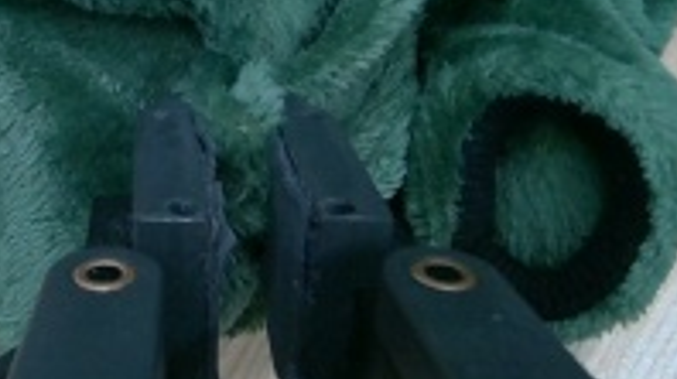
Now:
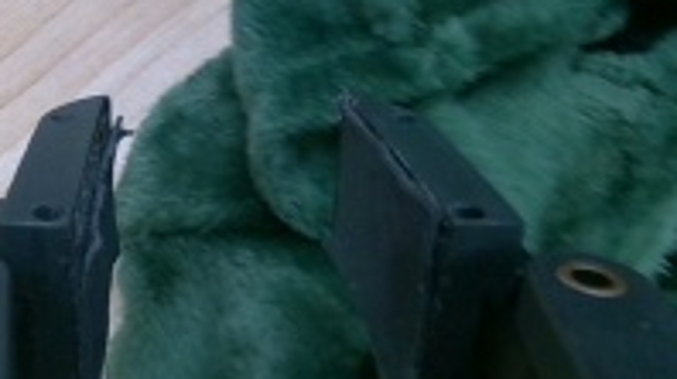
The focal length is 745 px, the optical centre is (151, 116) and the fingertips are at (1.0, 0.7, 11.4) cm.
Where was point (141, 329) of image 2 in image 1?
out of view
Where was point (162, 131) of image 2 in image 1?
out of view
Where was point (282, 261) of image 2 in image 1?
[37, 31]
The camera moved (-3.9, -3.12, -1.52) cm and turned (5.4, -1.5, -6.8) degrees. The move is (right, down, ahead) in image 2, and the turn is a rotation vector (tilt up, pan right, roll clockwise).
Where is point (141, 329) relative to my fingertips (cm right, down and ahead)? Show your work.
In image 1: out of view, so can't triangulate
Depth: about 14.2 cm
Right of the camera = (x - centre x) * depth / focal length = (141 - 151) * 14.2 / 745 = -0.2 cm
Down from the camera = (y - centre y) * depth / focal length = (329 - 116) * 14.2 / 745 = 4.1 cm
Offset = (right, down, depth) - fingertips = (-0.2, 4.1, 14.2) - (1.0, 0.7, 11.4) = (-1.2, 3.4, 2.8) cm
If I closed now, would that point be between the fingertips? no
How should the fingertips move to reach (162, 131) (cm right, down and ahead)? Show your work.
In image 1: out of view, so can't triangulate
Depth: about 15.1 cm
Right of the camera = (x - centre x) * depth / focal length = (162 - 151) * 15.1 / 745 = 0.2 cm
Down from the camera = (y - centre y) * depth / focal length = (131 - 116) * 15.1 / 745 = 0.3 cm
Offset = (right, down, depth) - fingertips = (0.2, 0.3, 15.1) - (1.0, 0.7, 11.4) = (-0.8, -0.4, 3.7) cm
If I closed now, would that point be between the fingertips? no
